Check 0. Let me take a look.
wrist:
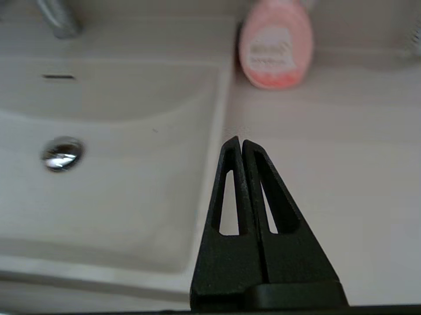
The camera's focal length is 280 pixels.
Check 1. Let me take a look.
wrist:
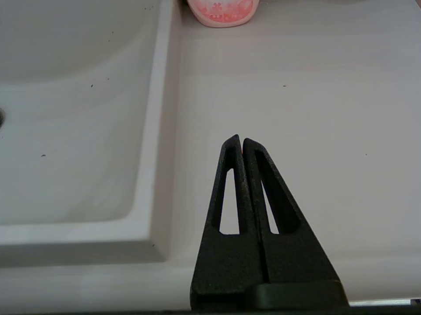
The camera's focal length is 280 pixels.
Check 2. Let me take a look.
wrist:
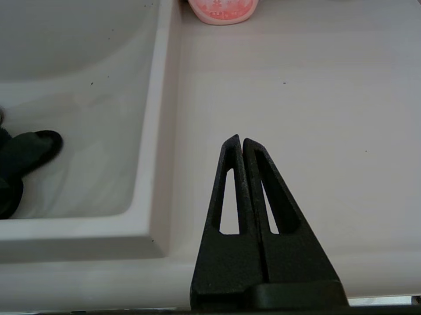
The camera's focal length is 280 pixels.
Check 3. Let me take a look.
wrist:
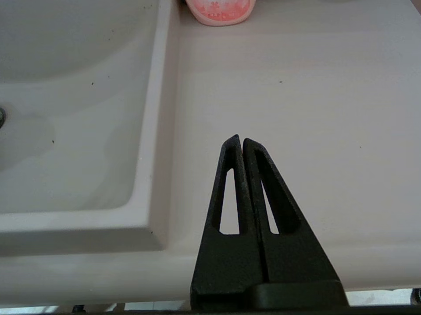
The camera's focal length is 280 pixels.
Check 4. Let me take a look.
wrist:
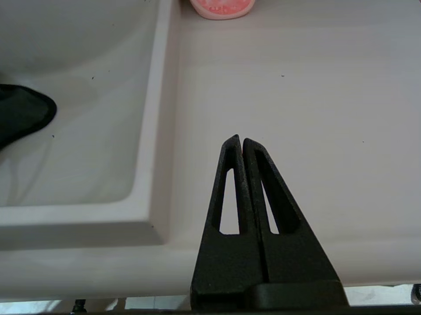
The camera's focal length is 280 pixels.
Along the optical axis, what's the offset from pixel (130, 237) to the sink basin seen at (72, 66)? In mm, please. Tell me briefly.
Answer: The gap is 201 millimetres.
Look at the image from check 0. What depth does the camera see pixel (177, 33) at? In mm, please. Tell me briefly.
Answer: Close to 479 millimetres.
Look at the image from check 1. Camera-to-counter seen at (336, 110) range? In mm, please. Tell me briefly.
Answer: 322 millimetres from the camera.
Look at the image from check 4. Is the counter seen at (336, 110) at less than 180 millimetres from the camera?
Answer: No.
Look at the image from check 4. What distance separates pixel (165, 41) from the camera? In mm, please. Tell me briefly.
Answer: 320 millimetres from the camera.
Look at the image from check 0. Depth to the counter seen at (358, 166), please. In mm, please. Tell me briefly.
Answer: The counter seen at (358, 166) sits about 376 millimetres away.
